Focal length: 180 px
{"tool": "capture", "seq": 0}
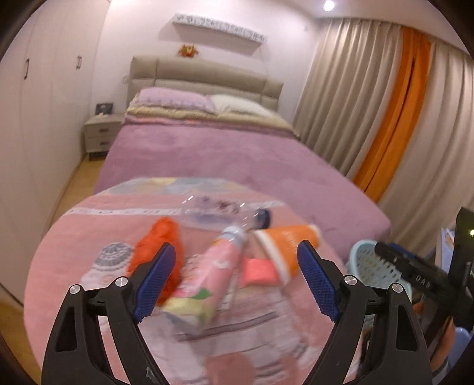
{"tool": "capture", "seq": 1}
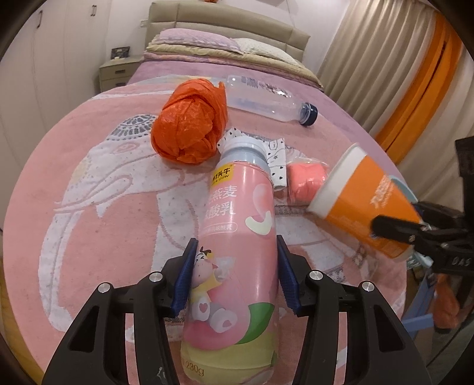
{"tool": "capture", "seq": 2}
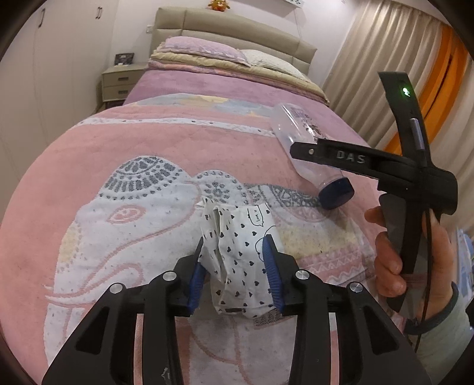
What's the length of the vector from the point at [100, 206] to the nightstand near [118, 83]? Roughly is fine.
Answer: 1892 millimeters.
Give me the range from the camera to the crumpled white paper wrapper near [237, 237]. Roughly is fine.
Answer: 123 millimeters.
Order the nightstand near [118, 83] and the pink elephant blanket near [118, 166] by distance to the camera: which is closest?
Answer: The pink elephant blanket.
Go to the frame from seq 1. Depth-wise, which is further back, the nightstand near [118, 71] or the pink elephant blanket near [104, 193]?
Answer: The nightstand.
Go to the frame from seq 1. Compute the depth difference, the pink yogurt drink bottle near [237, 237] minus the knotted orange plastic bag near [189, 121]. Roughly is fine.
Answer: -37 millimeters.
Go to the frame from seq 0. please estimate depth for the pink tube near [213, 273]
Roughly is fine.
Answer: 197 millimeters.
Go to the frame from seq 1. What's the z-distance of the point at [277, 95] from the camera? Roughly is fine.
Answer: 234 millimeters.
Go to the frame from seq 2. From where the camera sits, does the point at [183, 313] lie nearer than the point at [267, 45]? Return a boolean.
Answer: True
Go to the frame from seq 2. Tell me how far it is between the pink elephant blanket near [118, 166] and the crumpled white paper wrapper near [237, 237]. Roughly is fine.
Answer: 124 millimeters.
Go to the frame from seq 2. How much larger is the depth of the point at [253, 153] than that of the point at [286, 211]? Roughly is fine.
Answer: 38 millimeters.
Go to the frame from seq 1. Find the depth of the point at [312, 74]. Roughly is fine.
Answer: 1445 millimeters.
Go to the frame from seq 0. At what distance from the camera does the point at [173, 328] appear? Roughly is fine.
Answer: 169 millimeters.
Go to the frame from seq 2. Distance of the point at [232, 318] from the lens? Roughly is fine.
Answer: 99 millimeters.
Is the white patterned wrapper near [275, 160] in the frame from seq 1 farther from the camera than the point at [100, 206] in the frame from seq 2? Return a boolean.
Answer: True
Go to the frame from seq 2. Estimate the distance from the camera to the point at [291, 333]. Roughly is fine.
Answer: 99 millimeters.
